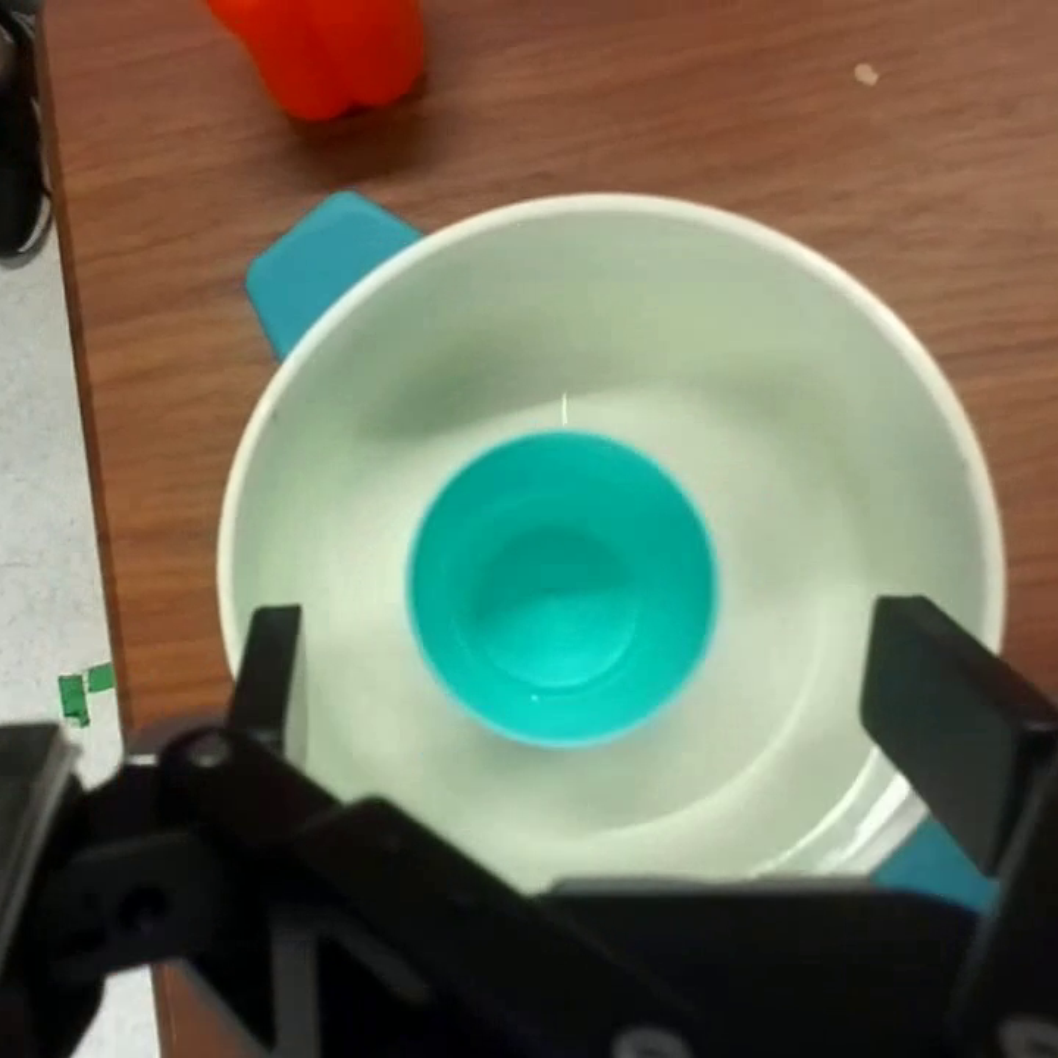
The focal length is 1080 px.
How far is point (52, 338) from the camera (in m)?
1.07
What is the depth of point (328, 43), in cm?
21.8
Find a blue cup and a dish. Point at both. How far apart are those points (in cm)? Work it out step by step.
Blue cup: pixel (563, 588), depth ≈ 22.3 cm
Dish: pixel (826, 428), depth ≈ 20.0 cm
Gap across the image ≈ 5.5 cm
Depth gap = 22.3 - 20.0 = 2.3 cm
Straight-line distance = √(gap across the image² + depth gap²) = √(5.5² + 2.3²) = 6.0 cm
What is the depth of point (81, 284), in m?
0.26
